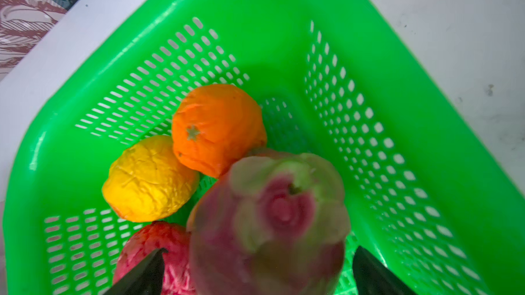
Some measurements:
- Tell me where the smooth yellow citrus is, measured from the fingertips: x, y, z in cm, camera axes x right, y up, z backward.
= -8.1, 2.4, -5.1
